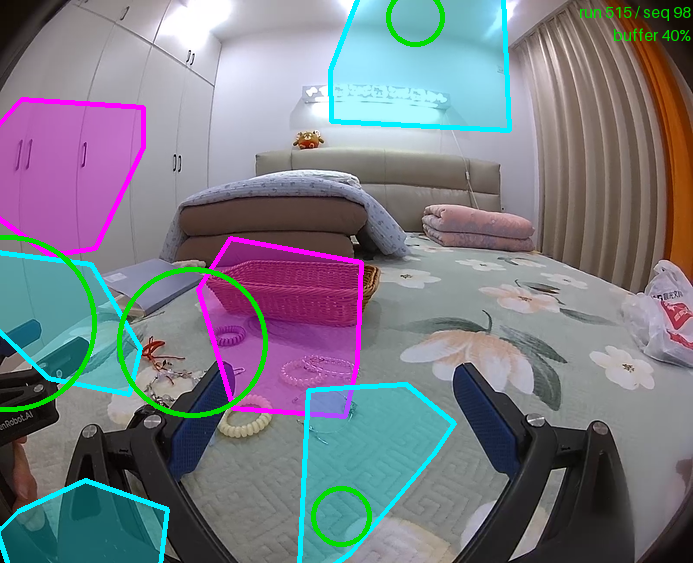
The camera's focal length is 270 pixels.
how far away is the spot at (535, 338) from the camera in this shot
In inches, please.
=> 13.4 in
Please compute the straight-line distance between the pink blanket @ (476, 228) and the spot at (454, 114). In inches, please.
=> 48.4 in
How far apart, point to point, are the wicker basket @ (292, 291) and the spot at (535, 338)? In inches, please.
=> 15.1 in
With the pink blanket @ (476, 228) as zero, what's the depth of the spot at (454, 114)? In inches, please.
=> 18.2 in
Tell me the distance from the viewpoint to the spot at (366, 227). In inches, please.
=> 33.7 in
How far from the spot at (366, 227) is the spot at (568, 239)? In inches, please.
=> 65.8 in
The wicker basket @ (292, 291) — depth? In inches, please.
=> 14.4 in
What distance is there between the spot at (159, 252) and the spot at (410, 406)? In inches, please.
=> 69.5 in
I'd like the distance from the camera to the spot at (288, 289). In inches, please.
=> 14.5 in
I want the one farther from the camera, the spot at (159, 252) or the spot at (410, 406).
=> the spot at (159, 252)
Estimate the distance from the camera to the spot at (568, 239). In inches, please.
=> 55.8 in
